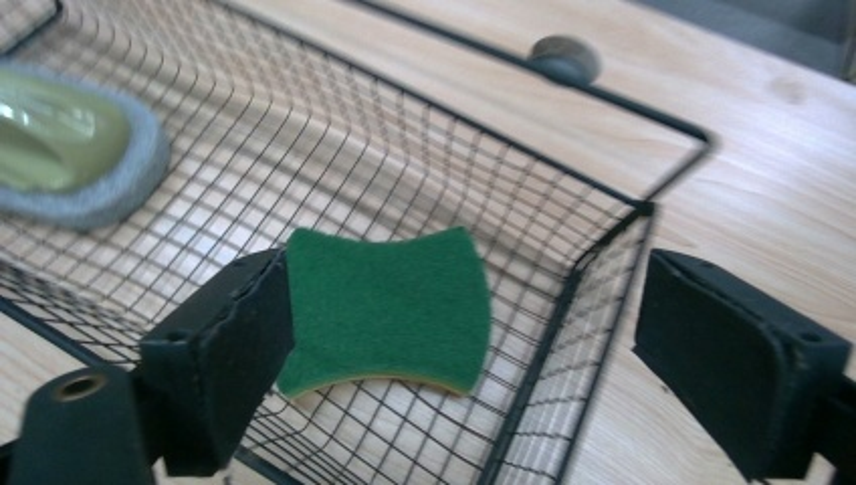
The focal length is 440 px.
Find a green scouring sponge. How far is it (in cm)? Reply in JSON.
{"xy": [388, 308], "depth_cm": 20.9}
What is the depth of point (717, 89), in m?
0.297
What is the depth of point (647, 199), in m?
0.164
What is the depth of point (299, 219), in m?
0.241
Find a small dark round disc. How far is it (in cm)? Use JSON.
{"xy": [564, 55], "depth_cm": 30.8}
